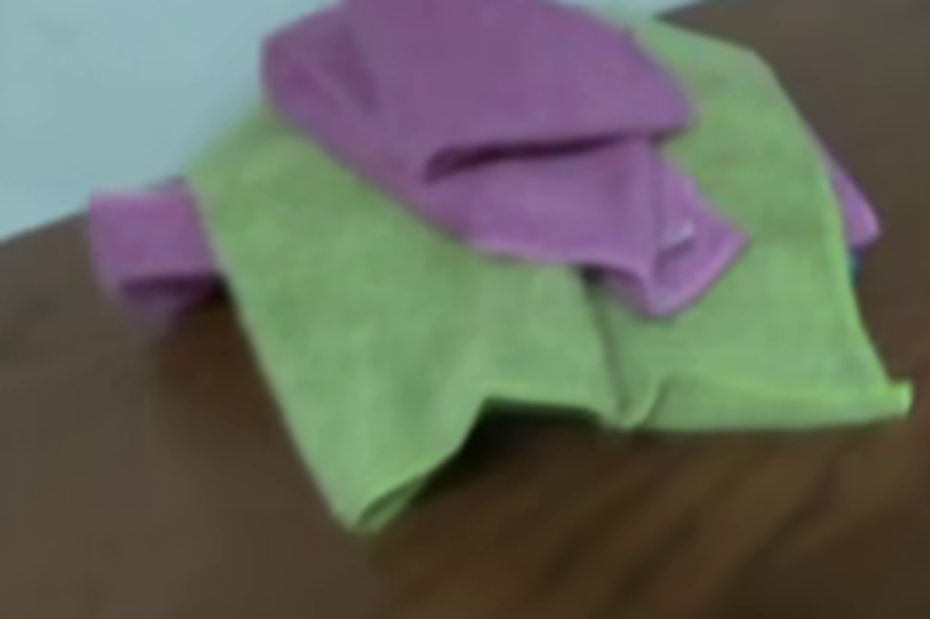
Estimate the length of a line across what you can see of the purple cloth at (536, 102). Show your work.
True size ≈ 9.0 cm
Opposite edges: (442, 230), (596, 22)
Size in pixels = √((596 − 442)² + (230 − 22)²) = 259 px
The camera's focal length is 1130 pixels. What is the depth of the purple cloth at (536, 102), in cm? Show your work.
Depth = focal length × true size ÷ size in pixels = 1130 × 9.0 ÷ 259 = 39.3 cm
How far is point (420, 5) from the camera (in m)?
0.379
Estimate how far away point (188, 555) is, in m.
0.357
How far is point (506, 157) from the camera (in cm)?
38.2
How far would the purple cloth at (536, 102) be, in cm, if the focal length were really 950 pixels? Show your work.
Depth = focal length × true size ÷ size in pixels = 950 × 9.0 ÷ 259 = 33.0 cm
